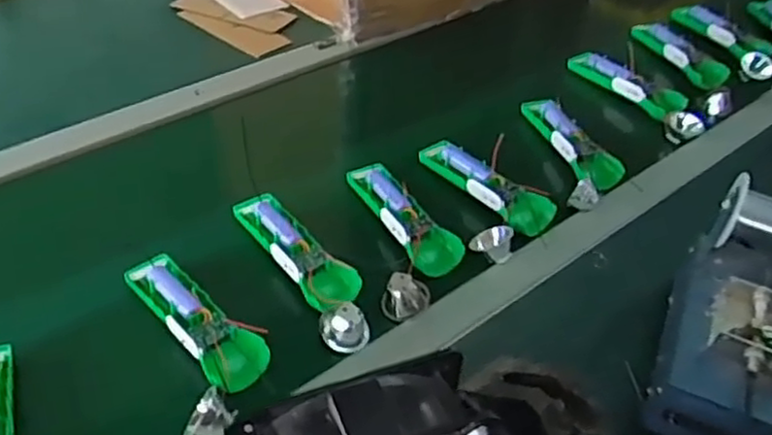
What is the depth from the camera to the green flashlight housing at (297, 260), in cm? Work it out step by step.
Edges: (248, 199), (350, 301)
Actual span parallel to the image plane ≈ 13.7 cm
Span in pixels = √((350 - 248)² + (301 - 199)²) = 144 px
Focal length ≈ 710 px
Depth = focal length · actual span / span in pixels = 710 · 13.7 / 144 = 67.5 cm
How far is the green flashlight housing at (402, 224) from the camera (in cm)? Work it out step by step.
Edges: (354, 169), (454, 269)
Actual span parallel to the image plane ≈ 14.1 cm
Span in pixels = √((454 - 354)² + (269 - 169)²) = 141 px
Depth = focal length · actual span / span in pixels = 710 · 14.1 / 141 = 71.0 cm
